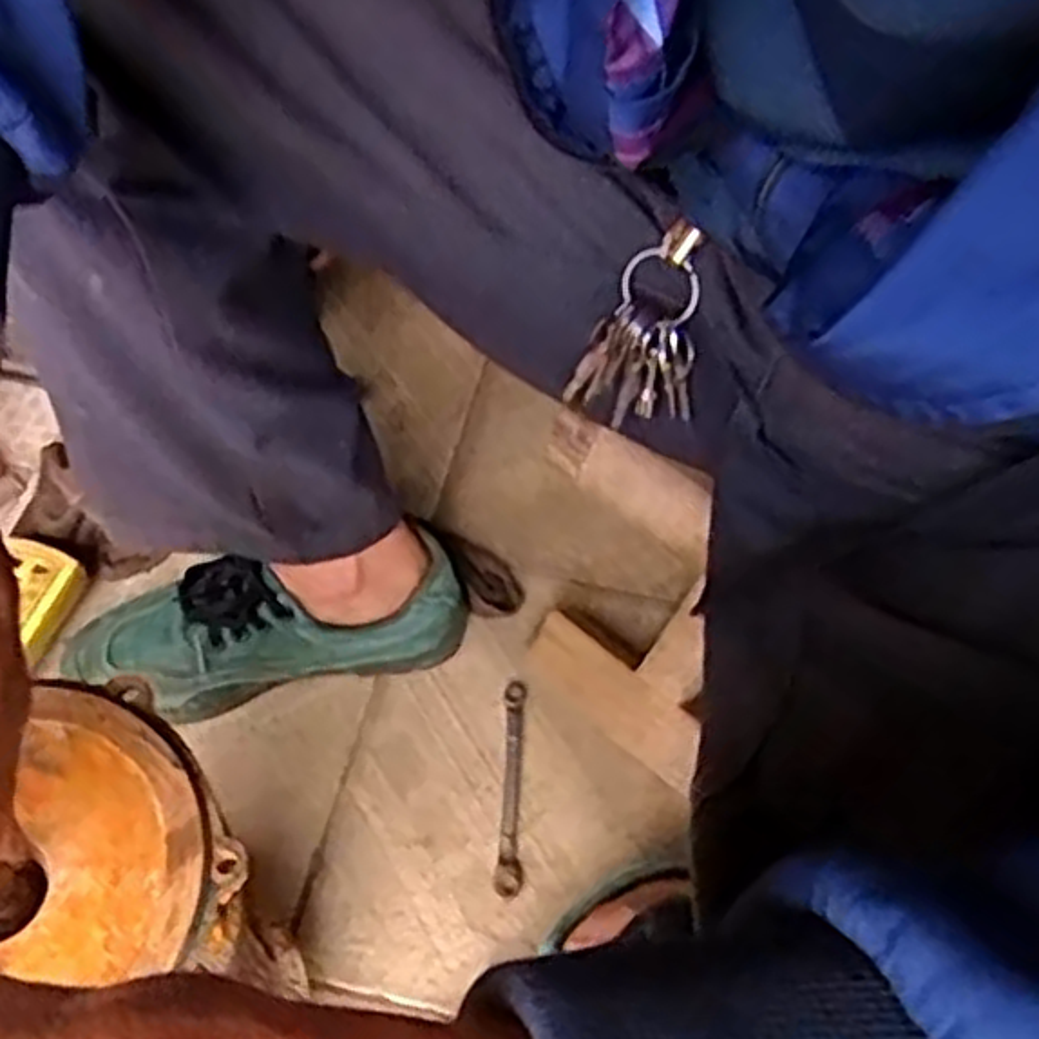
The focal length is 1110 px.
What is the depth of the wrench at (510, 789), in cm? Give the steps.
Edge pixels: (512, 678), (508, 897)
Actual size parallel to the image plane ≈ 14.1 cm
Size in the image = sqrt((512 - 508)^2 + (897 - 678)^2) = 219 px
Distance from the camera = focal length * actual size / size in the image = 1110 * 14.1 / 219 = 71.5 cm
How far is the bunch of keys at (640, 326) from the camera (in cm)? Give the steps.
Edge pixels: (700, 229), (606, 424)
Actual size parallel to the image plane ≈ 9.7 cm
Size in the image = sqrt((700 - 606)^2 + (424 - 229)^2) = 216 px
Distance from the camera = focal length * actual size / size in the image = 1110 * 9.7 / 216 = 49.8 cm
